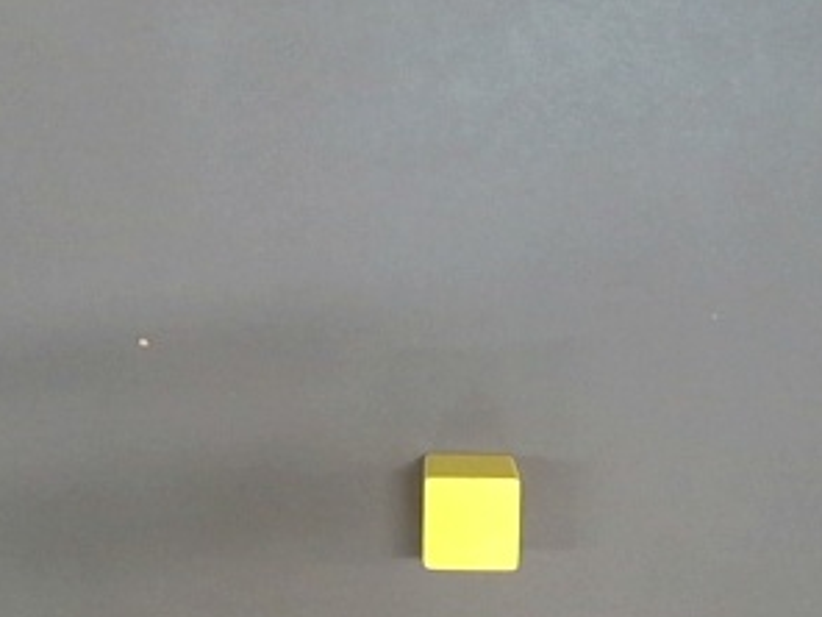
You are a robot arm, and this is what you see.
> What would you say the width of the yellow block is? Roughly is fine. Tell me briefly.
That'd be about 50 mm.
